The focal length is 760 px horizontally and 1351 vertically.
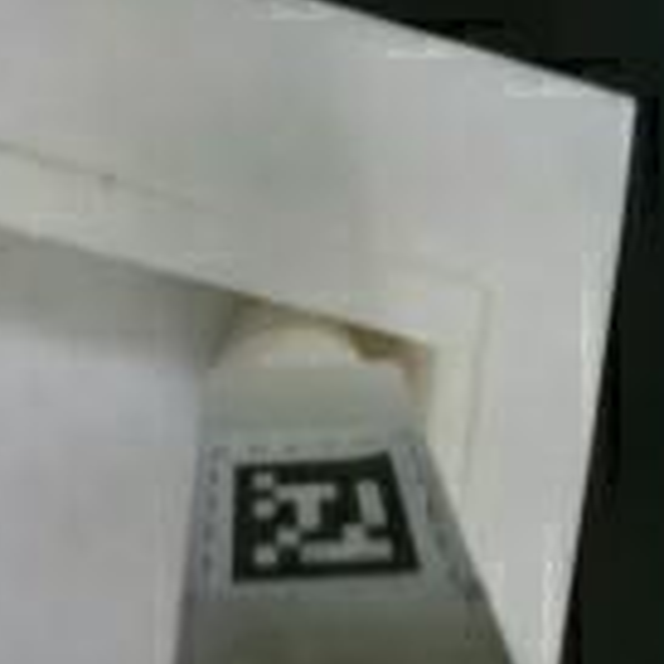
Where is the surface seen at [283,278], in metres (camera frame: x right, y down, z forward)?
(-0.008, -0.005, 0.119)

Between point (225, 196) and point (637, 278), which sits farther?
point (637, 278)

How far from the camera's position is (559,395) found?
128mm

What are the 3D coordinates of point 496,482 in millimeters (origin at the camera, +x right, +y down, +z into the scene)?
(27, 14, 129)

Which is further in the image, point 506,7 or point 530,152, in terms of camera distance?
point 506,7

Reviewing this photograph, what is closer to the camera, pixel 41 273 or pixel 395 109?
pixel 395 109

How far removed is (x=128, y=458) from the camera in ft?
0.48

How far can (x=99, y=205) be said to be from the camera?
0.11 meters

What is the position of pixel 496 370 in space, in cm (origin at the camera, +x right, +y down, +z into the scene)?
(2.7, 0.4, 12.6)

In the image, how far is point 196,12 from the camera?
0.11 metres

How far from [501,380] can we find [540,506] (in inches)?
0.57

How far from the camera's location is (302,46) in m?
0.12

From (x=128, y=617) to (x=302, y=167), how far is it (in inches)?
2.62

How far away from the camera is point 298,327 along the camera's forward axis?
12.7 centimetres

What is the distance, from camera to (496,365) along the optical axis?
0.13 m

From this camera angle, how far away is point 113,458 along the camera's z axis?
0.14 metres

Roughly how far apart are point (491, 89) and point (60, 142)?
0.07 metres

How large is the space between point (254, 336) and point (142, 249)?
2.3 cm

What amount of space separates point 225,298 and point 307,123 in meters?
0.03

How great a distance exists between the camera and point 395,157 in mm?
119

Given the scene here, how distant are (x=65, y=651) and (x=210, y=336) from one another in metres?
0.05
